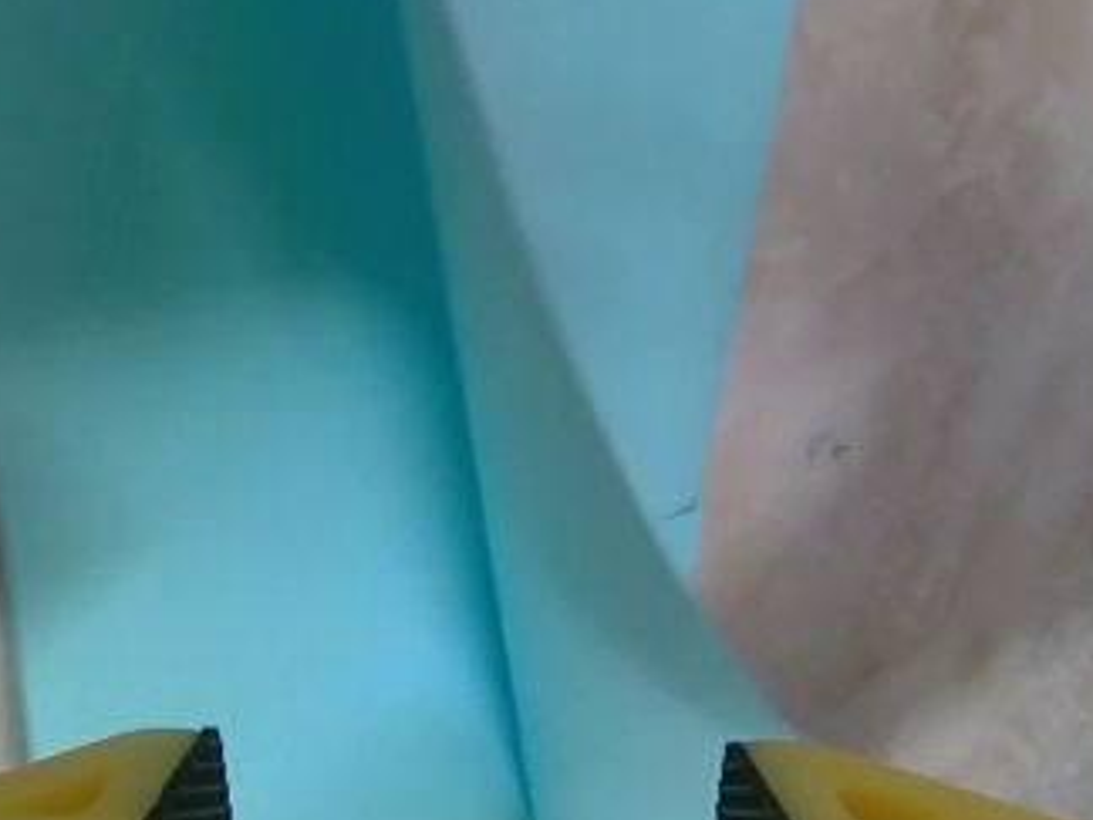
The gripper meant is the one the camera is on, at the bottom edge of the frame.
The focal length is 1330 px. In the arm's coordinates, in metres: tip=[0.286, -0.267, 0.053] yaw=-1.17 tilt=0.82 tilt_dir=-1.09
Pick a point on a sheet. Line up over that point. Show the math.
Sheet: at (187, 342)
Spot straight below the gripper: (158, 584)
Offset right in the image ~ 0.005 m
Offset up in the image ~ 0.022 m
Image right, in the arm's axes = (cos(yaw), sin(yaw)) = (cos(-1.17), sin(-1.17)) = (0.390, -0.921)
Image up, in the arm's axes = (-sin(yaw), cos(yaw)) = (0.921, 0.390)
Move = offset right * image right + offset up * image up = 0.005 * (0.390, -0.921) + 0.022 * (0.921, 0.390) = (0.022, 0.004) m
Goal = tip + move = (0.286, -0.267) + (0.022, 0.004) = (0.308, -0.263) m
Length of the move = sqrt(0.022**2 + 0.004**2) = 0.022 m
Already lined up (within 0.02 m)? 0.022 >= 0.02, so no
